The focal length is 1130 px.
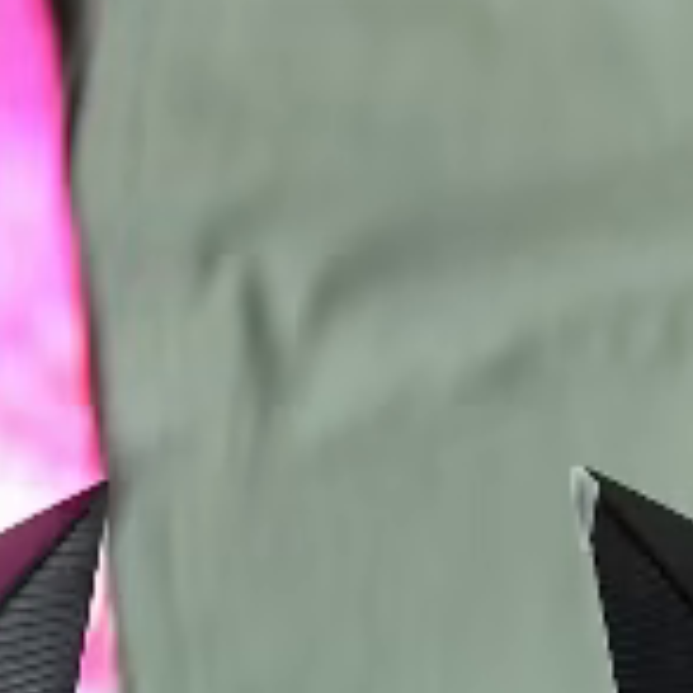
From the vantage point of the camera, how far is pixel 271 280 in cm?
25.6

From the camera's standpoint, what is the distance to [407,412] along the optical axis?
283 millimetres

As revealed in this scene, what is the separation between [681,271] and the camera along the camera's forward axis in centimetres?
31.4

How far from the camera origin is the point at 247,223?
25.0cm

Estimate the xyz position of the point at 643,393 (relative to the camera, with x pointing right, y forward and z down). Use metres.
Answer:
(0.083, 0.319, 0.013)

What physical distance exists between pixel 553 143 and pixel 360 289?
63 mm

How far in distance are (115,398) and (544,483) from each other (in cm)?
12.6

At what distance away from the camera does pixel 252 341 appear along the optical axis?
0.258 m

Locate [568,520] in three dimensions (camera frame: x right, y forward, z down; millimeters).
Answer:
(62, 320, 49)

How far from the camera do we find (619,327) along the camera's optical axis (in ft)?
1.013

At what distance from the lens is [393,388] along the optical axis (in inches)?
11.01

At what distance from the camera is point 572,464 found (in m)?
0.314

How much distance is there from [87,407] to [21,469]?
0.019 m

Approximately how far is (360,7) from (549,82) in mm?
55

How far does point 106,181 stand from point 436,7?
86mm

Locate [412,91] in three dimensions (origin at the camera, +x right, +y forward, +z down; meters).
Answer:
(0.015, 0.261, -0.059)

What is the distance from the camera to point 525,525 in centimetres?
31.2

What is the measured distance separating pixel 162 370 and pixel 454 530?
0.096 meters
